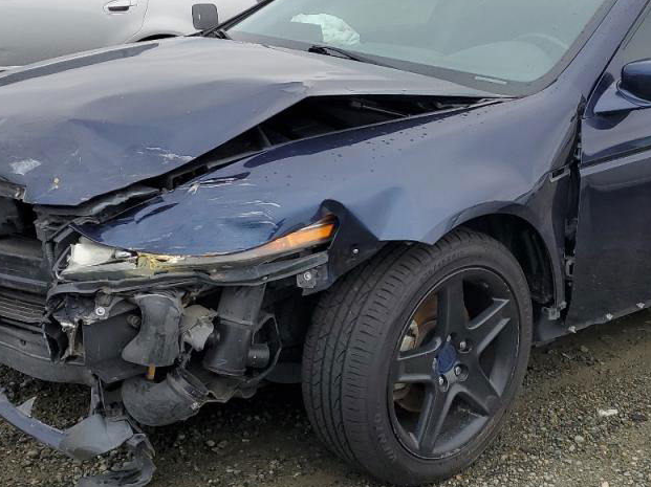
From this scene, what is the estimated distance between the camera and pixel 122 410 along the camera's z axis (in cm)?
280

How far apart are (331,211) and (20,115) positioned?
100 cm

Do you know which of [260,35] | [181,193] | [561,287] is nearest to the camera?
[181,193]

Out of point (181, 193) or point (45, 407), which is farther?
point (45, 407)

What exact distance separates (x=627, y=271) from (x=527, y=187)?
0.66 metres

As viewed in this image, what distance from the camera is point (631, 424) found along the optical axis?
11.7 ft

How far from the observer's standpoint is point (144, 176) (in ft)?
9.02

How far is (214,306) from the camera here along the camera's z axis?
9.06 ft

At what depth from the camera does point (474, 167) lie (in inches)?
117

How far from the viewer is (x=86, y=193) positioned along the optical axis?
8.96 feet

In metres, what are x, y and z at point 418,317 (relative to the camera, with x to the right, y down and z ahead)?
(0.27, 0.22, 2.99)

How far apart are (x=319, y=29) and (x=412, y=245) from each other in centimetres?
143

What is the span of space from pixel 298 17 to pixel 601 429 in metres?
1.99

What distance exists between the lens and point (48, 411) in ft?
11.3

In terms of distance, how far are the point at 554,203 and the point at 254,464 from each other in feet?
3.99

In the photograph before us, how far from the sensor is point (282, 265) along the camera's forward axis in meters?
2.65

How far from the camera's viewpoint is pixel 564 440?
3420mm

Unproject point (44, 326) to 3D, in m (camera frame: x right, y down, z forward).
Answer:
(-0.70, 0.21, 2.74)

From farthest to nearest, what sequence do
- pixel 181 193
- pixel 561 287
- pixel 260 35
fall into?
pixel 260 35 > pixel 561 287 > pixel 181 193

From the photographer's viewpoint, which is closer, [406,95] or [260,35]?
[406,95]

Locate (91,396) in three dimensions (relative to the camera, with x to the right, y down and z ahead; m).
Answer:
(-0.62, 0.41, 2.89)

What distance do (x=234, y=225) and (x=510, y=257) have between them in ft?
2.96
